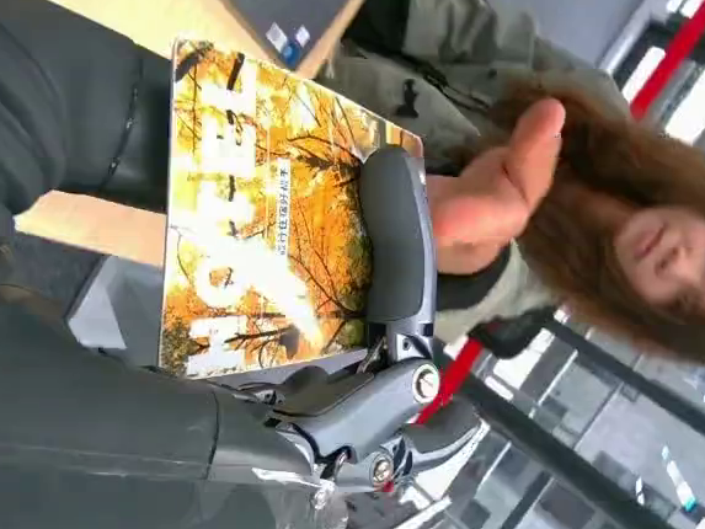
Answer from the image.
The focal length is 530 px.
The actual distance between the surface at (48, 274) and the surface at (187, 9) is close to one hundred twelve centimetres.
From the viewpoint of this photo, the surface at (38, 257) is one hundred thirty-six centimetres away.
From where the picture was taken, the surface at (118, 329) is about one hundred sixty-one centimetres away.
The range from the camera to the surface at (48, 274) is one hundred forty centimetres.
